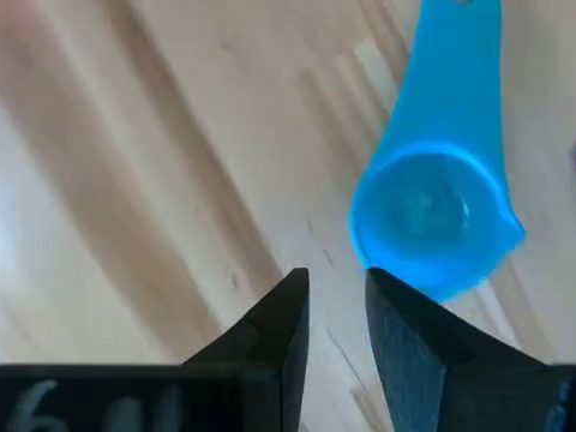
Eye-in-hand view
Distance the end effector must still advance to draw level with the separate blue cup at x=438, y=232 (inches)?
2.5 in.
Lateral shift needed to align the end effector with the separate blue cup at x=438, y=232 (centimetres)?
Right by 4.8 cm.
